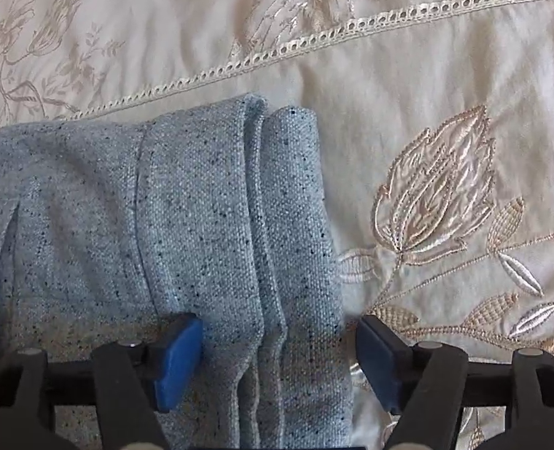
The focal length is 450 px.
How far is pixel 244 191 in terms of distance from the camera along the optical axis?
0.502 ft

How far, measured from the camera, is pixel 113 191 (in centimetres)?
16.7

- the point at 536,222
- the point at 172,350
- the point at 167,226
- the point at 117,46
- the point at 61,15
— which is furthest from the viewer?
the point at 61,15

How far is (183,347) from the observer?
120mm

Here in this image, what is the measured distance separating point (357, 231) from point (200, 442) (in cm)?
8.9

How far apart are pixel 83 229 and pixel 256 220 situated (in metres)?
0.07

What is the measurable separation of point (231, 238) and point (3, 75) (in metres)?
0.27

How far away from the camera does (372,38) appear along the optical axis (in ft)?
0.57

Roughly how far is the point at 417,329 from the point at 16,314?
0.16m

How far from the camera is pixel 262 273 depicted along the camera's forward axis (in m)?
0.15

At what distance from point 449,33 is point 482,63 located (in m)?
0.02

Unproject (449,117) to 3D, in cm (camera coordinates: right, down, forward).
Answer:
(6.2, -3.8, 15.3)

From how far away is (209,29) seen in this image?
0.701 feet

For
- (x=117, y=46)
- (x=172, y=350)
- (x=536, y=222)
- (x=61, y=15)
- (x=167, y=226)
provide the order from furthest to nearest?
(x=61, y=15) → (x=117, y=46) → (x=167, y=226) → (x=536, y=222) → (x=172, y=350)

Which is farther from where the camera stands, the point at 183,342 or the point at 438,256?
the point at 438,256

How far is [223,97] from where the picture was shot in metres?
0.20

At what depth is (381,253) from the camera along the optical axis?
15.3 centimetres

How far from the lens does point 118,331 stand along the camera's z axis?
15.5 cm

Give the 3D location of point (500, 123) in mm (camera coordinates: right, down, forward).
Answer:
(79, -35, 144)

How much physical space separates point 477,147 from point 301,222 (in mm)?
67

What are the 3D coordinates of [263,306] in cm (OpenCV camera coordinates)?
(-0.4, 2.7, 15.1)

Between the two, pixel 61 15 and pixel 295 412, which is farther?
pixel 61 15

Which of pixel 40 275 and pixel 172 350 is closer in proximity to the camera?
pixel 172 350
